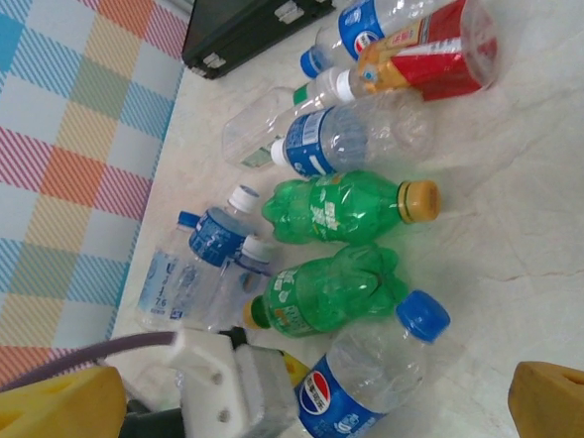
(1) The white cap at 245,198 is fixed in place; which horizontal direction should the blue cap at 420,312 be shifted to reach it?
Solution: Left.
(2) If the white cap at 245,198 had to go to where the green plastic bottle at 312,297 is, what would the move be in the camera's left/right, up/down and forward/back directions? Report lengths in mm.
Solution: 73 millimetres to the right; 89 millimetres down; 130 millimetres back.
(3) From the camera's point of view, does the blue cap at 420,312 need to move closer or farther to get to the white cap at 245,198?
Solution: Farther.
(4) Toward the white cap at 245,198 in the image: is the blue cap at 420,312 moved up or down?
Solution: Up.
